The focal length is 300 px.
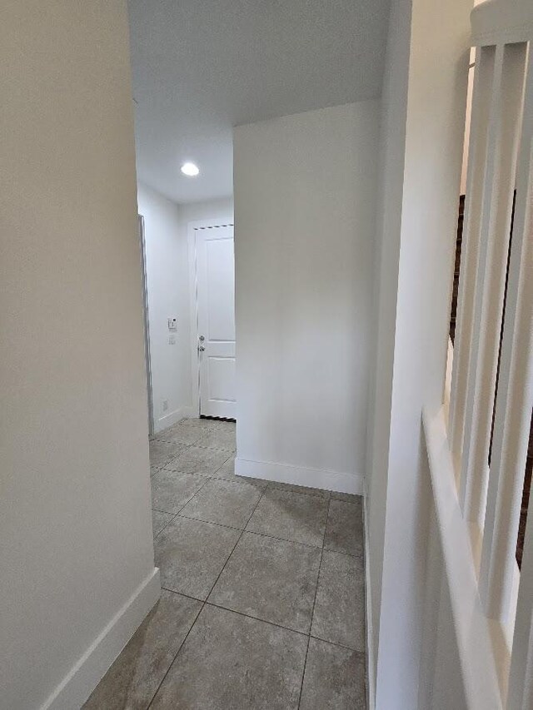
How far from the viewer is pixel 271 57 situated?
1503 millimetres

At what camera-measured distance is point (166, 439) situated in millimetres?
3098

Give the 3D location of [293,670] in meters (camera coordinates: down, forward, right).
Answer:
(1.12, 1.07, 0.10)

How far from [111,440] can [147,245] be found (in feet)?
8.21

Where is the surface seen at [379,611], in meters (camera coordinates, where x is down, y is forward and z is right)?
(0.78, 0.91, 0.34)

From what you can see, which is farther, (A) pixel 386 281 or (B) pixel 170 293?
(B) pixel 170 293

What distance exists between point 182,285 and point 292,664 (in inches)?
132

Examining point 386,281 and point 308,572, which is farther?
point 308,572

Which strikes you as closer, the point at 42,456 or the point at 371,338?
the point at 42,456

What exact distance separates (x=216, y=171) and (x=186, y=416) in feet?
8.82

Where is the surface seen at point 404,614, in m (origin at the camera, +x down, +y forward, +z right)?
(0.73, 0.84, 0.39)

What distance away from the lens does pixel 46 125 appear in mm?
825

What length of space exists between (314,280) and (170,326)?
6.53 feet

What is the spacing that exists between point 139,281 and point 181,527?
1.45m

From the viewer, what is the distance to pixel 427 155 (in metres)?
0.72

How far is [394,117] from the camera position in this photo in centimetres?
98

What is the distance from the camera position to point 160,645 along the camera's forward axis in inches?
45.2

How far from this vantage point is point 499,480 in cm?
34

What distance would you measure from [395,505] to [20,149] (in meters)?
1.36

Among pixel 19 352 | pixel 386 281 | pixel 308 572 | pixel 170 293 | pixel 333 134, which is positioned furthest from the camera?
pixel 170 293

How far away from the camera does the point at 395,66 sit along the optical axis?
100 centimetres

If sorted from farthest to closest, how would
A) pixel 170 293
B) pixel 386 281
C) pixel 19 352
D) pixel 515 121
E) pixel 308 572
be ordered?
1. pixel 170 293
2. pixel 308 572
3. pixel 386 281
4. pixel 19 352
5. pixel 515 121

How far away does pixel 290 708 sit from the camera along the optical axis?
97 centimetres
